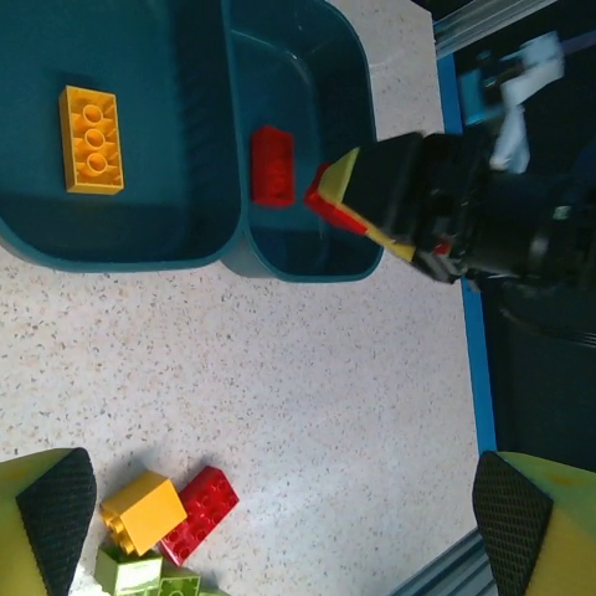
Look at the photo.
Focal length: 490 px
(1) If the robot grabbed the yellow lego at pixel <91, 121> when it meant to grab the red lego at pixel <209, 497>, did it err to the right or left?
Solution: left
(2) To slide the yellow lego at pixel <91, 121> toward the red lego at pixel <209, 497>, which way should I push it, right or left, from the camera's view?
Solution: right
